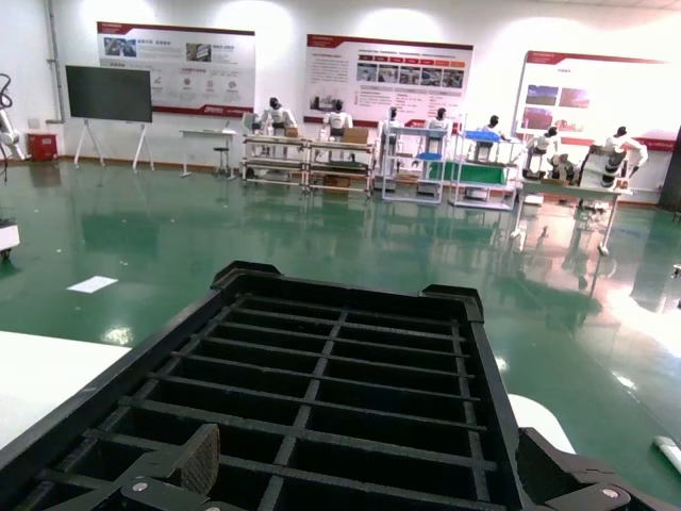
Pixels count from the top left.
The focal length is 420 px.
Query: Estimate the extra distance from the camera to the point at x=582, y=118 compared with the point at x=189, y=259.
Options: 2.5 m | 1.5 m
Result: 2.5 m
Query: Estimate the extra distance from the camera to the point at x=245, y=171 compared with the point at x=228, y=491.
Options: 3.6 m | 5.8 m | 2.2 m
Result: 5.8 m
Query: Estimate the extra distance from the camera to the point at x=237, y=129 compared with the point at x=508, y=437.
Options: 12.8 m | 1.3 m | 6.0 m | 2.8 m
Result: 6.0 m
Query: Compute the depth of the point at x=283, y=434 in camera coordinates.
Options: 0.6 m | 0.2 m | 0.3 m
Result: 0.3 m
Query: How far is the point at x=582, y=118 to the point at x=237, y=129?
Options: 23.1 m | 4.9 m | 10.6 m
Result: 4.9 m
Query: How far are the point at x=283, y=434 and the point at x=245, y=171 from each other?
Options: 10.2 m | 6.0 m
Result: 6.0 m
